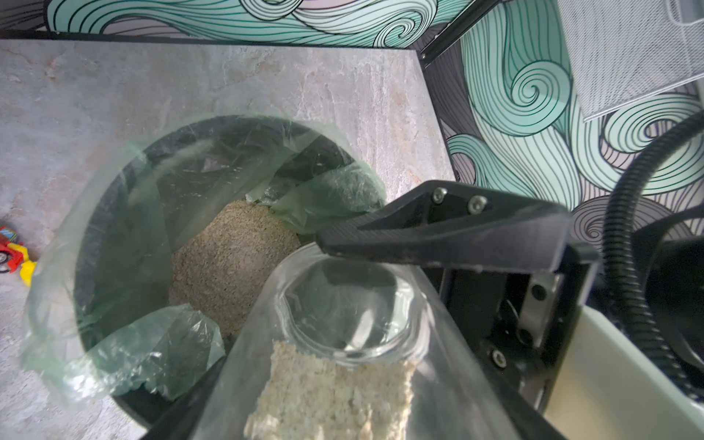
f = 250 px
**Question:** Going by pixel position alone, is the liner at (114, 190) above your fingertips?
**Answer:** Yes.

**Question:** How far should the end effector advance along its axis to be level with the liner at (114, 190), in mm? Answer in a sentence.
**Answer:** Along the tool axis, the liner at (114, 190) sits beyond the tool tip by 57 millimetres.

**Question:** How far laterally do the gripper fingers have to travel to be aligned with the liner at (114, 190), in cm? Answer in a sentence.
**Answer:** To line the gripper up with the liner at (114, 190), it needs to move 11.8 centimetres left.

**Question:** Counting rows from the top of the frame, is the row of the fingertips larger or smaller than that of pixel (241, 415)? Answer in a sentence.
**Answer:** The row number is smaller for the fingertips.

